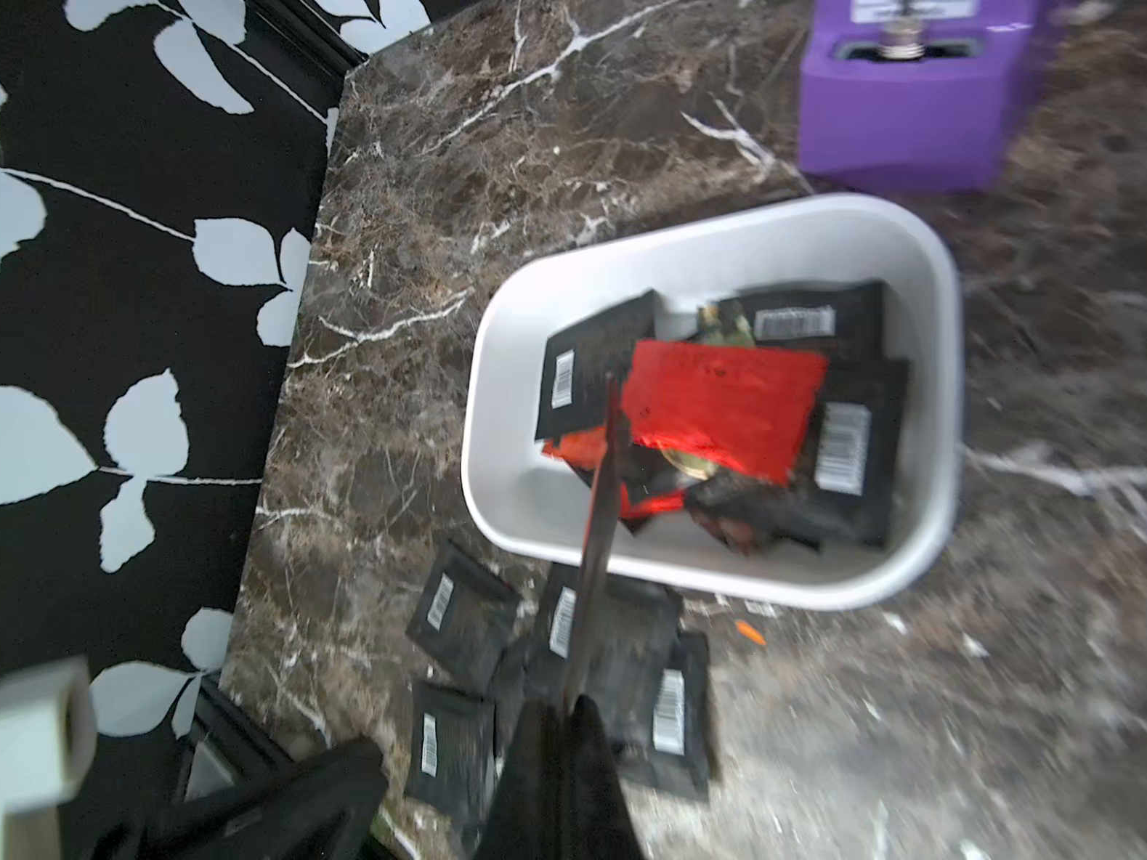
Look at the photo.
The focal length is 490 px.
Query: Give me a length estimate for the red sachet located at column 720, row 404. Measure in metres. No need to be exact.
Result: 0.10 m
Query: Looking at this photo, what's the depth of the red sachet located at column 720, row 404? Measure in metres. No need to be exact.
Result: 0.24 m
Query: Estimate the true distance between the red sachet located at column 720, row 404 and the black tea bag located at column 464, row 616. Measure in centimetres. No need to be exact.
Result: 24 cm
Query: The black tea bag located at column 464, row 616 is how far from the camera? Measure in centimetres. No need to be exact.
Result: 37 cm
